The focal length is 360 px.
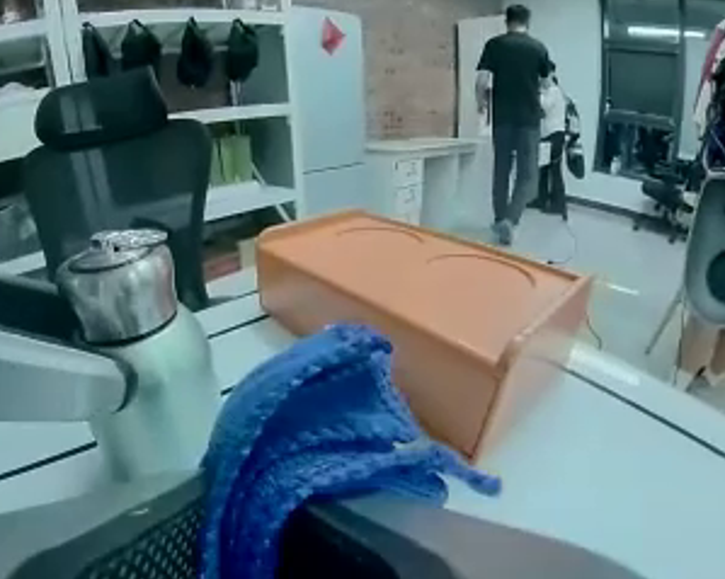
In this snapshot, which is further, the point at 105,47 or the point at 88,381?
the point at 105,47

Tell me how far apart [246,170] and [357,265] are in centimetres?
177.7

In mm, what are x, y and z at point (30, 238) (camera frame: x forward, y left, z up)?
(1015, 1246, 207)

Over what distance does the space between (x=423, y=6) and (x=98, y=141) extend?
3.545 m

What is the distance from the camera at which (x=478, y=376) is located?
0.193 m

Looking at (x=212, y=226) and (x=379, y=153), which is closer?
(x=212, y=226)

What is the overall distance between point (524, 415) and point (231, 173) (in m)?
1.868

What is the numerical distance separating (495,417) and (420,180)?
8.861ft

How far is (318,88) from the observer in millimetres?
1788

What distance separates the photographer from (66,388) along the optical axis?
103 millimetres

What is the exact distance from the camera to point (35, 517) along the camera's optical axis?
0.048m

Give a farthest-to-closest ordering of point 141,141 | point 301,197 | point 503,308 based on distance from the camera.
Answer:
point 301,197 > point 141,141 > point 503,308

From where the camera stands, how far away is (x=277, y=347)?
0.308 meters

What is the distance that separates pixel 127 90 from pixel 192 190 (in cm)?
30.0

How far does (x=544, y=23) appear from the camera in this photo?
3767mm

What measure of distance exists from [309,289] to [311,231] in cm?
9.7

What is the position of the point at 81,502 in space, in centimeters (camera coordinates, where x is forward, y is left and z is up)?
(5.9, 6.0, -5.0)

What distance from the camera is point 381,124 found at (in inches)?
122.61

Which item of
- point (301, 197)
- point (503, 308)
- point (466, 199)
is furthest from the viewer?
point (466, 199)

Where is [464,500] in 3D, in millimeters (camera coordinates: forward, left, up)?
(192, -61, -114)

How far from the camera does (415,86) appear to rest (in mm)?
3288

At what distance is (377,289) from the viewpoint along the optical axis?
0.834ft

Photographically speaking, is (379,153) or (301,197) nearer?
(301,197)
